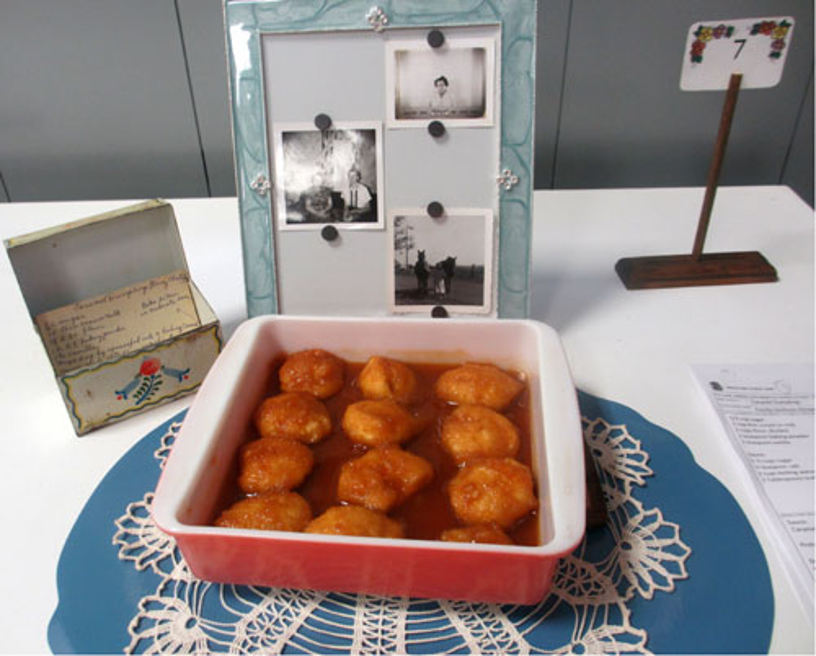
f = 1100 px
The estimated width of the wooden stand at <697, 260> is 135 millimeters.
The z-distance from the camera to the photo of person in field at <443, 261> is 833 millimeters.
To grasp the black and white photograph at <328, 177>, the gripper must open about 79 millimeters.
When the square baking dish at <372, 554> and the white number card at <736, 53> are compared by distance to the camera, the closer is the square baking dish.
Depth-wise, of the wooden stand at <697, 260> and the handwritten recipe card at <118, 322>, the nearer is the handwritten recipe card.
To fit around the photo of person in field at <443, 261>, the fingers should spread 82 millimeters.
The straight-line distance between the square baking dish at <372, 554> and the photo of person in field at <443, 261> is 281 millimeters.
